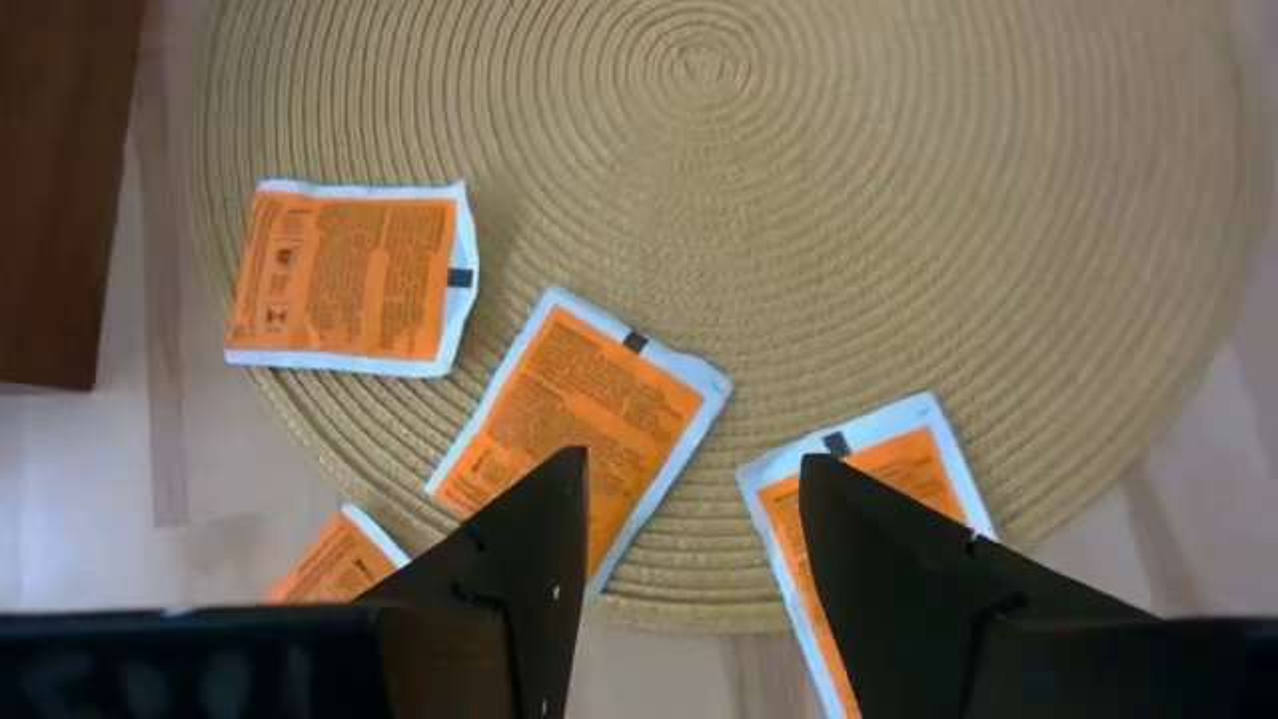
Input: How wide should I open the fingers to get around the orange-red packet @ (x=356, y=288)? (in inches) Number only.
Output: 3
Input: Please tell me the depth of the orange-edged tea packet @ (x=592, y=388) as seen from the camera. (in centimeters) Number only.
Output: 20
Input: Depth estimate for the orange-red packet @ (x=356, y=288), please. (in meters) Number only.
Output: 0.21
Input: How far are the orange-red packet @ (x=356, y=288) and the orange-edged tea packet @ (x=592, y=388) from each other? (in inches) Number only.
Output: 3
